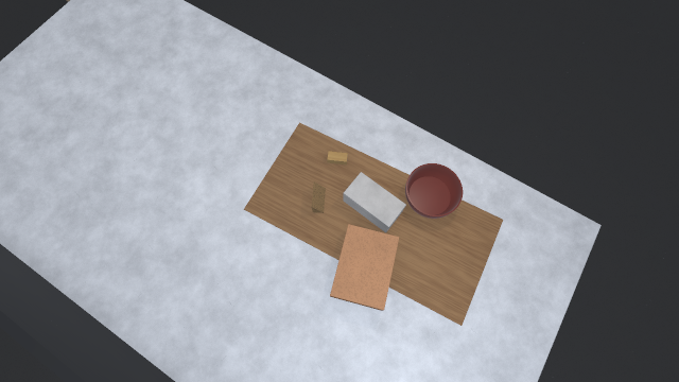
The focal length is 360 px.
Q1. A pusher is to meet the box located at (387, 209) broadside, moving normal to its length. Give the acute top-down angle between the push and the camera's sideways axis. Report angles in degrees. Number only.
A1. 52

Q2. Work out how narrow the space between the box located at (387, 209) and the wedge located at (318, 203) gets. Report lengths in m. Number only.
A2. 0.051

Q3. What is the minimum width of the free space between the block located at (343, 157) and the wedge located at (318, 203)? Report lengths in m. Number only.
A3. 0.077

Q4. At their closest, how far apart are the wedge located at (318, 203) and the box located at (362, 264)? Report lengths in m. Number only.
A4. 0.079

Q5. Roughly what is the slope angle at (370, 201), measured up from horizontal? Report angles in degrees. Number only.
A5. 0

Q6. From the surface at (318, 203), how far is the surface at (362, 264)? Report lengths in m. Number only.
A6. 0.205

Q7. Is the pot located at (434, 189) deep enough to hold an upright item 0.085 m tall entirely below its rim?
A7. no

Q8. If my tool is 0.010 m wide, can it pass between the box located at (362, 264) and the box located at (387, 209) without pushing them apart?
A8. yes

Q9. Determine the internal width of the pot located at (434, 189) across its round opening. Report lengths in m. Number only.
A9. 0.142

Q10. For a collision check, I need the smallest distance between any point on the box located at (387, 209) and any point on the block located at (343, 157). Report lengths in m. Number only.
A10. 0.060

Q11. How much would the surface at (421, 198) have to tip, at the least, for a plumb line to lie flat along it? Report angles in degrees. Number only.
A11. 90

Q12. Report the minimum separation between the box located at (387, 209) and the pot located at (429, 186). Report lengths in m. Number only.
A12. 0.015

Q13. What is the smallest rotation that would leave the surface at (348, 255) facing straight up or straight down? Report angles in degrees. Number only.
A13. 0

